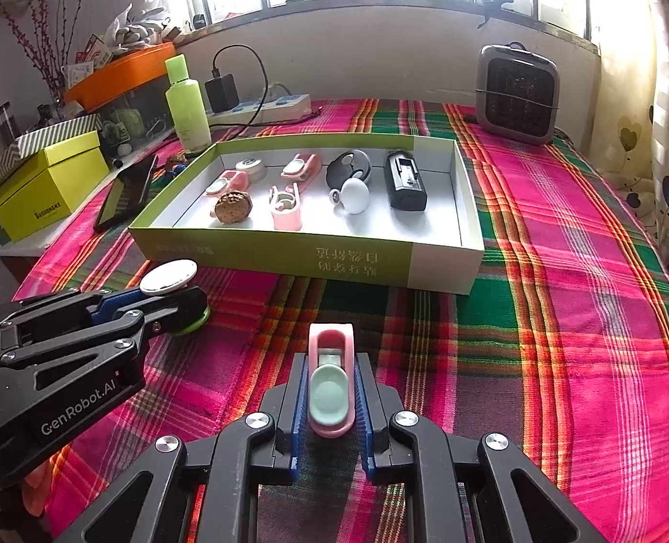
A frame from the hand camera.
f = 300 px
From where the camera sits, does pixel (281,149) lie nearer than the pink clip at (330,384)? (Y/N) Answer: N.
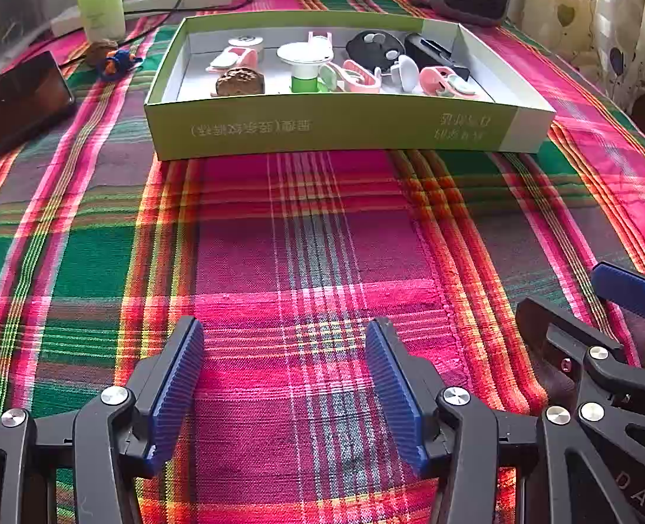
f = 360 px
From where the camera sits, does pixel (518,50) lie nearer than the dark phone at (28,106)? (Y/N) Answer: N.
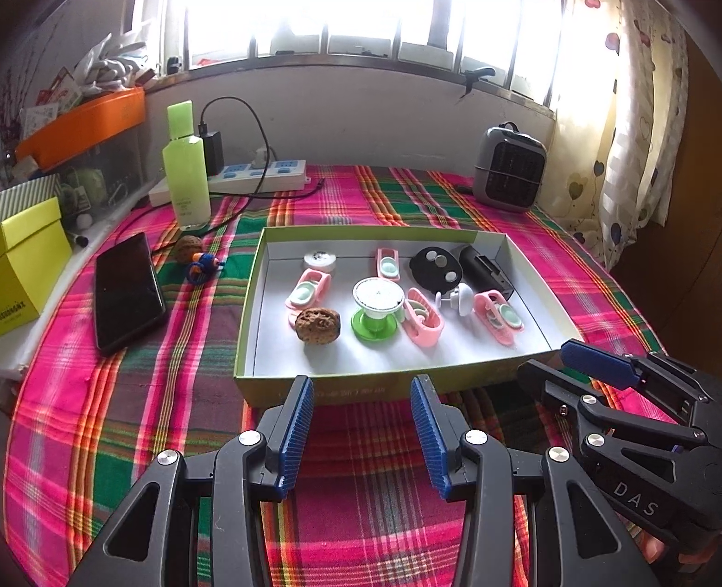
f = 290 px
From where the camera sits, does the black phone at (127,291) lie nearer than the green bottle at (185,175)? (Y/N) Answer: Y.
